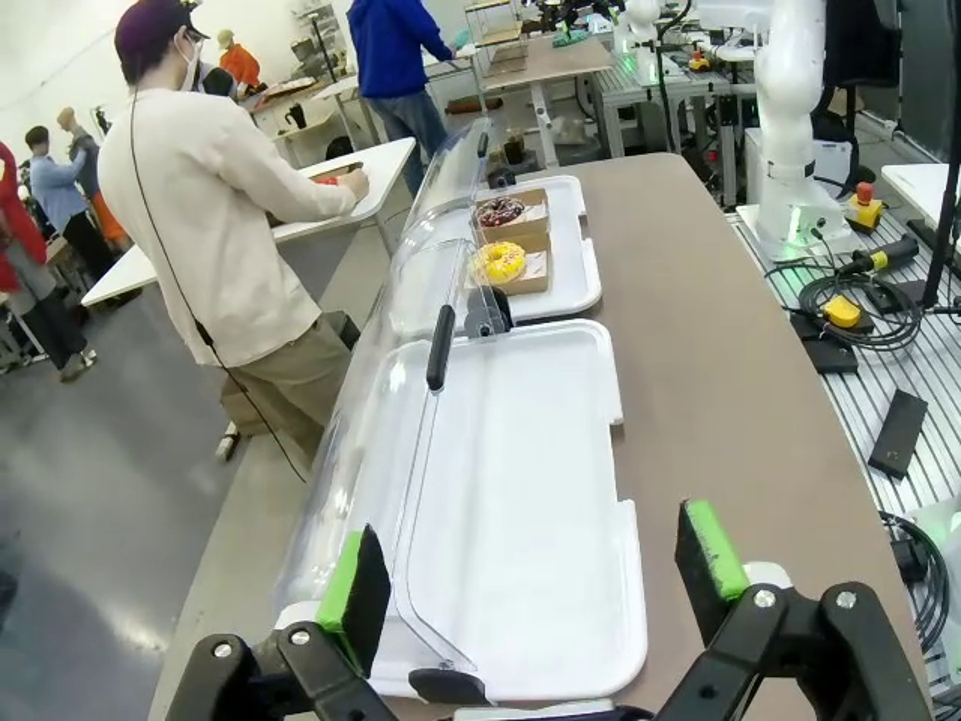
Which way, right or left in the image, would the yellow-iced donut @ x=499, y=262 be shoved if the person @ x=225, y=227 were pushed straight into it? Format: JSON
=> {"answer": "right"}
With x increasing to the right across the image, is the x-coordinate of the yellow-iced donut @ x=499, y=262 greater than that of the person @ x=225, y=227? Format: JSON
=> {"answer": "yes"}
